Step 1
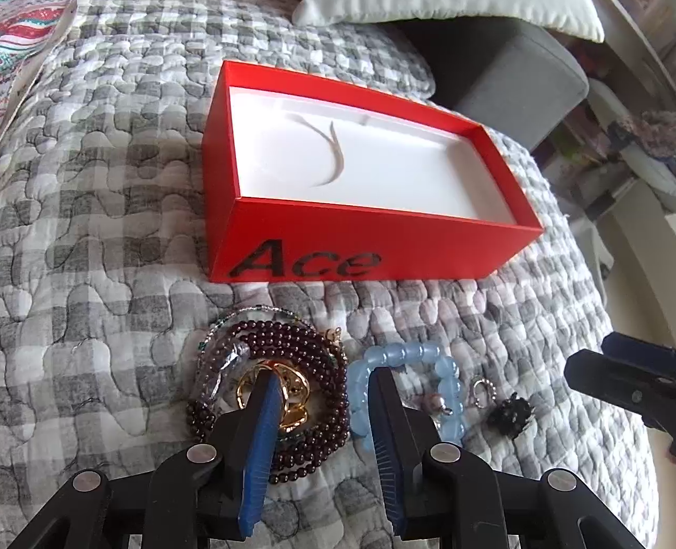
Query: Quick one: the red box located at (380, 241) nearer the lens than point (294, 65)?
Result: Yes.
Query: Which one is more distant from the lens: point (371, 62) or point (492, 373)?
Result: Point (371, 62).
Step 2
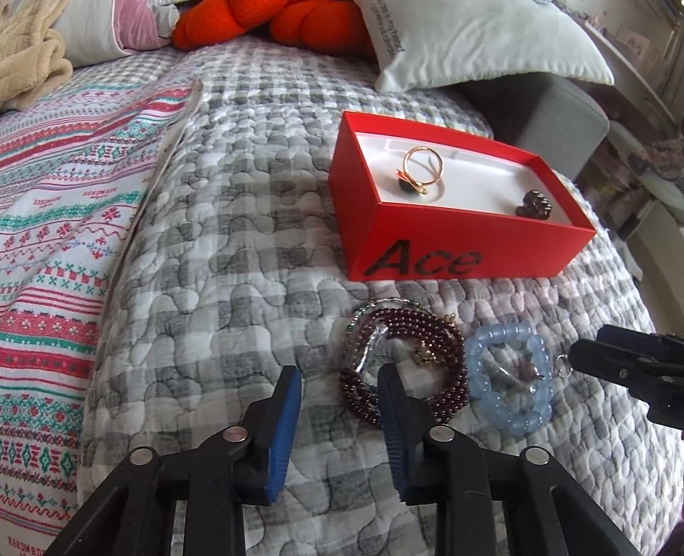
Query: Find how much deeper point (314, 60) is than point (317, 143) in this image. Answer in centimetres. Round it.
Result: Roughly 20 cm.
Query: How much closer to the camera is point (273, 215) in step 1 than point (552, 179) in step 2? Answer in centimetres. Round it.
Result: 8 cm.
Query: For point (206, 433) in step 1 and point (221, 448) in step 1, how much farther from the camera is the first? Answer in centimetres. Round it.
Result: Roughly 5 cm.
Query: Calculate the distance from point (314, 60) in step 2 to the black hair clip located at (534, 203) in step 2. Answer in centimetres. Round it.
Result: Roughly 47 cm.
